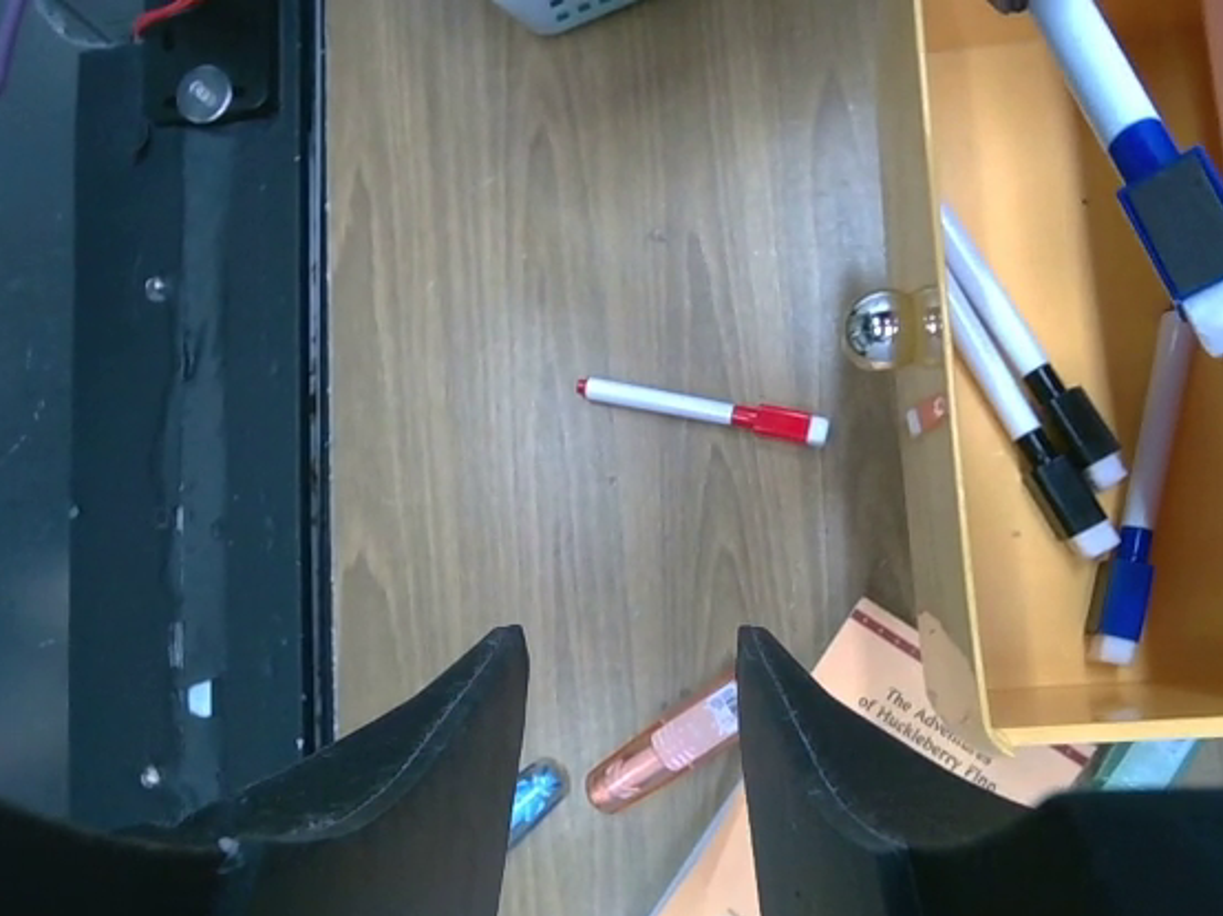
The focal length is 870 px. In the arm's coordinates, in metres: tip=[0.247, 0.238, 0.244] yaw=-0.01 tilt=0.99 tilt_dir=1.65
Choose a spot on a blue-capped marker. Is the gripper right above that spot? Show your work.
Blue-capped marker: at (1210, 259)
Going straight down, the gripper lands at: (723, 636)
Offset right in the picture ≈ 0.092 m
Offset up in the picture ≈ 0.059 m
Picture right, in the arm's axes = (cos(yaw), sin(yaw)) = (cos(-0.01), sin(-0.01)) = (1.000, -0.010)
Picture up, in the arm's axes = (-sin(yaw), cos(yaw)) = (0.010, 1.000)
Move = offset right × picture right + offset up × picture up = 0.092 × (1.000, -0.010) + 0.059 × (0.010, 1.000) = (0.093, 0.058) m
Target = tip + move = (0.247, 0.238) + (0.093, 0.058) = (0.340, 0.296) m
Distance to move = √(0.093² + 0.058²) = 0.110 m
Lined up (within 0.02 m)? 0.110 ≥ 0.02, so no
